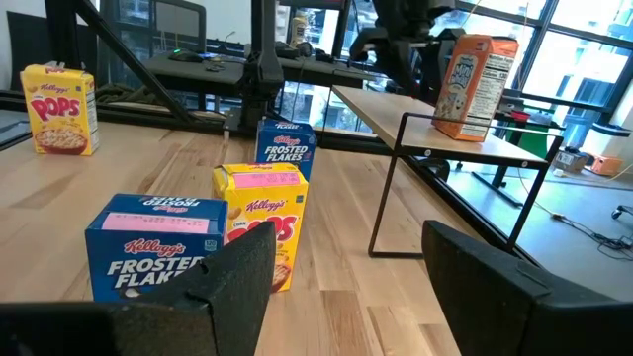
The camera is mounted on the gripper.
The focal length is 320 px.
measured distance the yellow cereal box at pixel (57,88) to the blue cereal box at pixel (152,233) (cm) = 44
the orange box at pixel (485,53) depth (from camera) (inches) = 14
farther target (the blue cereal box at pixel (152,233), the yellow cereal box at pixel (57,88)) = yellow cereal box
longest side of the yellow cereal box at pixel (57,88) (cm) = 13
